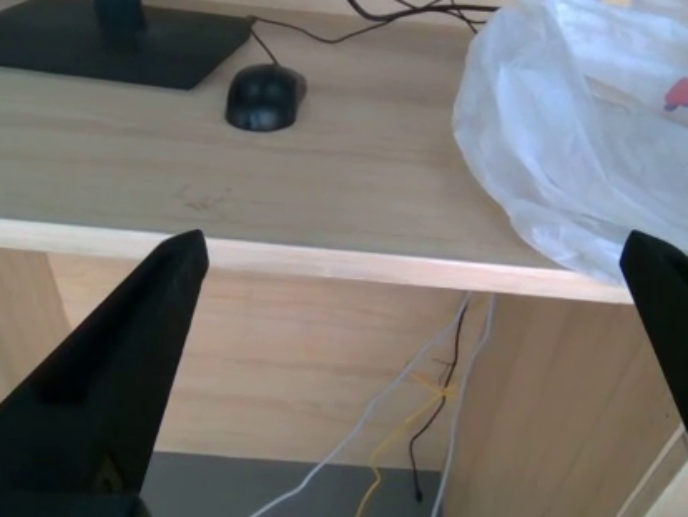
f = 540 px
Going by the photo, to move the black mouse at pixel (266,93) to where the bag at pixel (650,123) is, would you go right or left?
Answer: right
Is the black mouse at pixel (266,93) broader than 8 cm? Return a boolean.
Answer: false
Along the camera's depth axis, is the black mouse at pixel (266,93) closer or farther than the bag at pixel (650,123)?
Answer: farther
